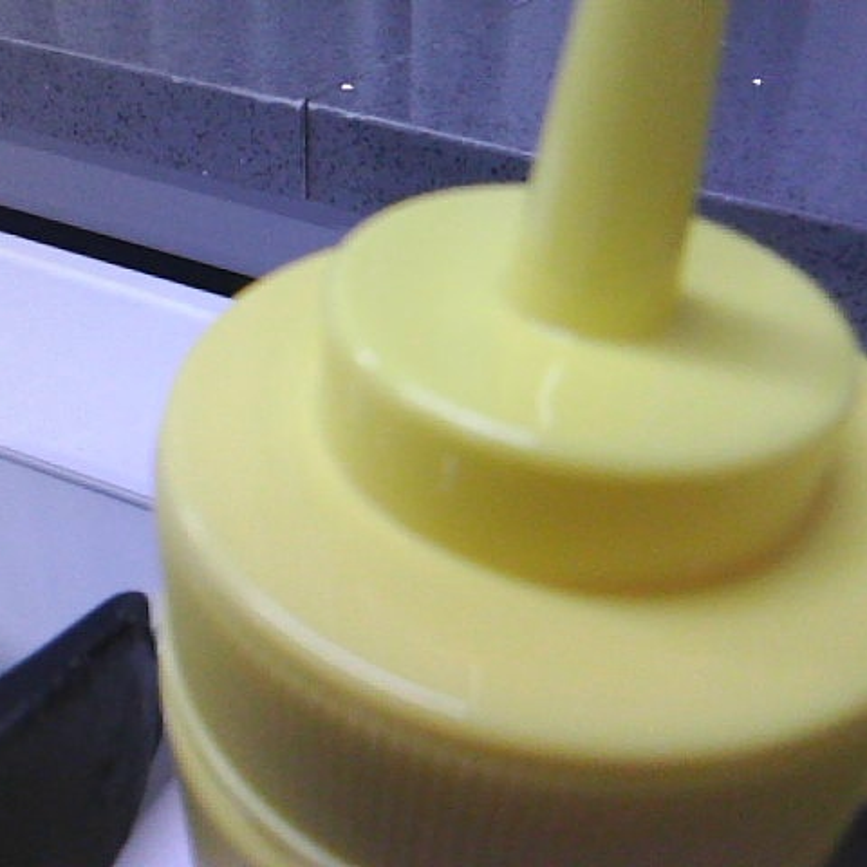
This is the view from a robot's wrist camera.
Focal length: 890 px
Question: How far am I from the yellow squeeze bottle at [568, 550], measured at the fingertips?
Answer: Estimated at 65 millimeters.

